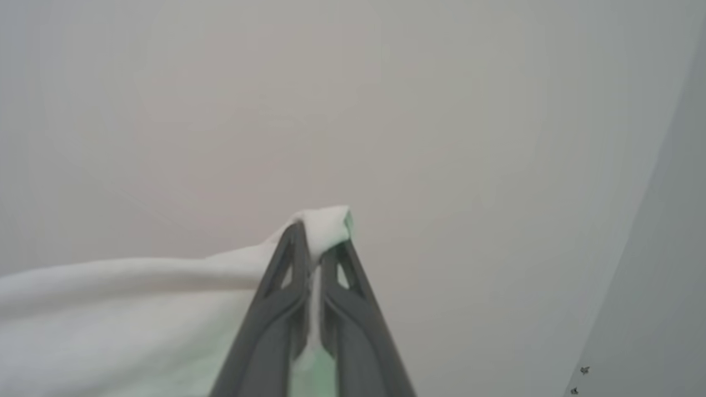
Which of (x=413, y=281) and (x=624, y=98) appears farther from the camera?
(x=413, y=281)

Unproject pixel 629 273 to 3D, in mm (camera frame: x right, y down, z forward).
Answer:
(282, 76, 442)

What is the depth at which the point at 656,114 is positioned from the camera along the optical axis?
39.6 centimetres

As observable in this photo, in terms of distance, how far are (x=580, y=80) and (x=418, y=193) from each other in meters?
0.184

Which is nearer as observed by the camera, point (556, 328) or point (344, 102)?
point (344, 102)

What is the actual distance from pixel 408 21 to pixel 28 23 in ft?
1.244

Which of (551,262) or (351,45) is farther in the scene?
(551,262)

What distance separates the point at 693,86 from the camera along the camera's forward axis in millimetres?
383

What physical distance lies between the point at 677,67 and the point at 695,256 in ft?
0.611

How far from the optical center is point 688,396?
469mm

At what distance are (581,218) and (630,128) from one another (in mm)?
96

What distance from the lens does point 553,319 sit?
1.546ft

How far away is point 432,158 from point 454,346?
0.224 m

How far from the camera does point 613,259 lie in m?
0.441

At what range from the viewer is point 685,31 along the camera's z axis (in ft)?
1.224

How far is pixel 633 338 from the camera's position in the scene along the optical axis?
0.462 meters

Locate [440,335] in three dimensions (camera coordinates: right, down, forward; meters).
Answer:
(0.101, 0.160, 0.490)

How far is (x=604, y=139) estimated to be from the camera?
1.346 feet

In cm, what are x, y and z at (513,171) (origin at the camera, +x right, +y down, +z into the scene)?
(16.3, -2.8, 43.4)

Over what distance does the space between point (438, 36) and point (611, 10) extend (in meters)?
0.148

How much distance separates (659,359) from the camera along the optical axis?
465 millimetres
